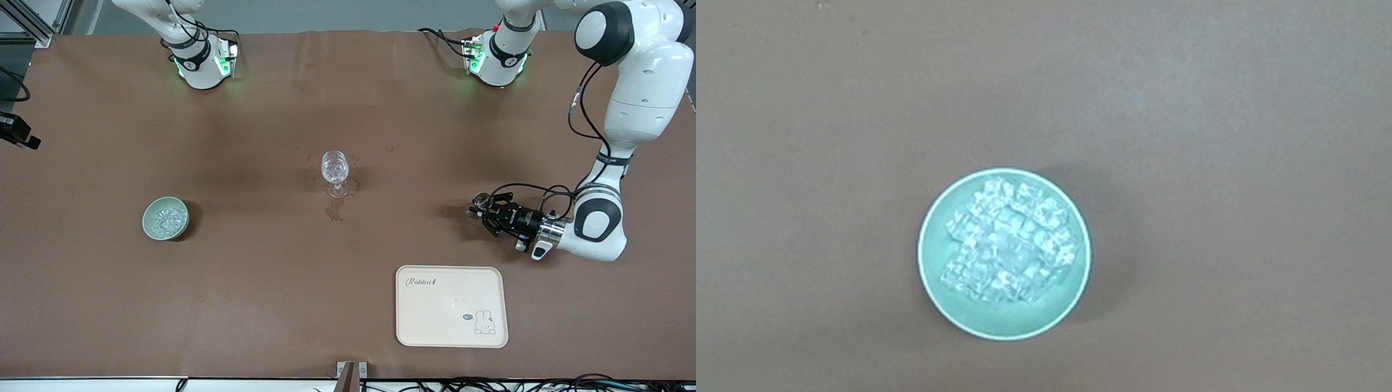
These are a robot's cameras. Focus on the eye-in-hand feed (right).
<question>Width across the bowl at pixel (1005, 295), please.</question>
<answer>138 millimetres.</answer>
<question>I'd like the distance from the camera to the bowl at pixel (1005, 295).</question>
<answer>593 millimetres.</answer>
